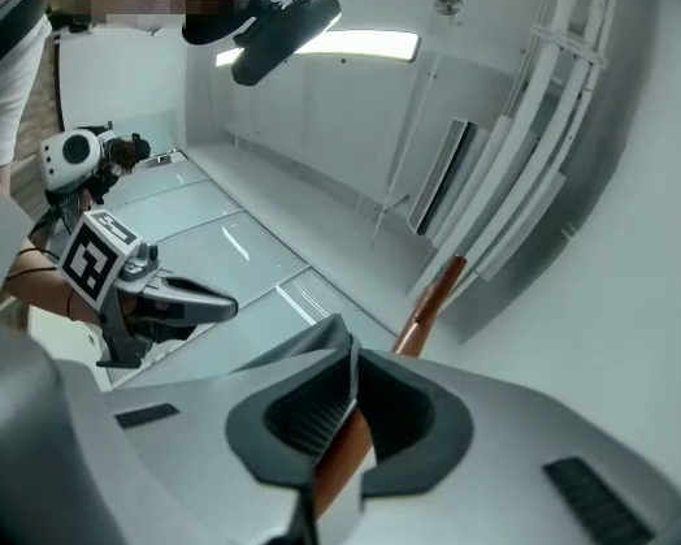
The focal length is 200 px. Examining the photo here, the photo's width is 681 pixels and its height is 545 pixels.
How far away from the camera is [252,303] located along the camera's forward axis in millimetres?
1170

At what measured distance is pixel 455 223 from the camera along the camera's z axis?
1.082m

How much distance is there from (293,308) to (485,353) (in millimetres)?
1196

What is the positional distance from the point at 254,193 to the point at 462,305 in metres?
2.354

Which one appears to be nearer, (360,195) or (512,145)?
(512,145)

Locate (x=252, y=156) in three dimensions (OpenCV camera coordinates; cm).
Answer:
(-134.5, -170.3, 254.3)

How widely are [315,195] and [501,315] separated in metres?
2.114

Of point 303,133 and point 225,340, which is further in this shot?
point 303,133

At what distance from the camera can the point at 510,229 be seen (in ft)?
2.738

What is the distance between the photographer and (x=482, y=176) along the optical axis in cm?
84.8

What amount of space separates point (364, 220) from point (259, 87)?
244.1 centimetres

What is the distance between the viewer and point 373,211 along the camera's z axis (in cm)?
201.7

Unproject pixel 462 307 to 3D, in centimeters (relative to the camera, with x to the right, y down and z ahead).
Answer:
(105.8, 32.4, 153.4)

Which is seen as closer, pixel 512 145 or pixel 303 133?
pixel 512 145

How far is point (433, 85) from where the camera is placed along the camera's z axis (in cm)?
102.6

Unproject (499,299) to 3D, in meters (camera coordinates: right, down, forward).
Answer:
(1.121, 0.215, 1.143)

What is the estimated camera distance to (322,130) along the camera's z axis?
184.2 centimetres

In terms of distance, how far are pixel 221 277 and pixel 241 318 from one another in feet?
1.121

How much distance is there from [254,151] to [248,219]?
1.746 metres

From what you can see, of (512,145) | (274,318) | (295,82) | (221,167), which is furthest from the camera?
(221,167)

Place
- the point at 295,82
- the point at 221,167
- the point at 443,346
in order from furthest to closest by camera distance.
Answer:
the point at 221,167
the point at 295,82
the point at 443,346

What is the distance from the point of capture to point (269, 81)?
1.844 m

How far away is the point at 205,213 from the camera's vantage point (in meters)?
1.560
